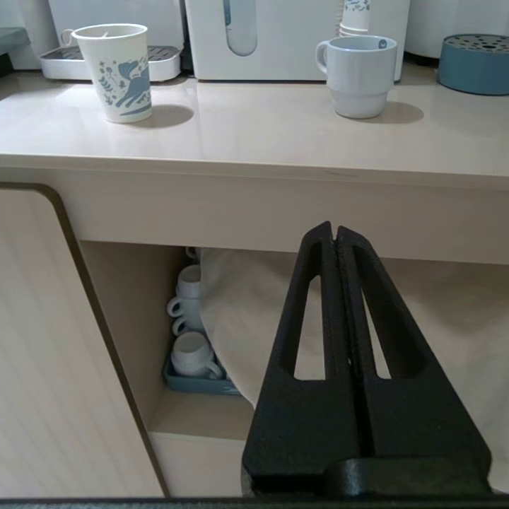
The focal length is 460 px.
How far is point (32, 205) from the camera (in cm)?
47.8
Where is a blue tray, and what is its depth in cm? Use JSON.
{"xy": [182, 384], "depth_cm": 81.3}
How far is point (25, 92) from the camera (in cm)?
60.8
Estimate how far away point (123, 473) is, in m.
0.82
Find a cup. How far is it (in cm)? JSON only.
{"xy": [355, 59], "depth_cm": 48.0}
